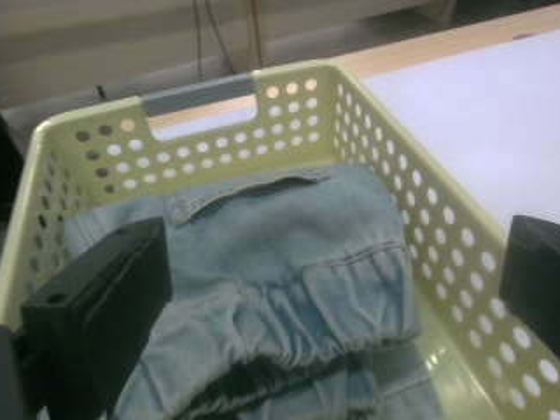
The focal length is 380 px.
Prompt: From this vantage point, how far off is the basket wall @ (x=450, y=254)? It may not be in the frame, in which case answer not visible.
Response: 19.1cm.

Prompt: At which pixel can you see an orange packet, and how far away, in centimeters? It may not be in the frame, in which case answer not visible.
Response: not visible

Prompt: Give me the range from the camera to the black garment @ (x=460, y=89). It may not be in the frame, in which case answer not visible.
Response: not visible

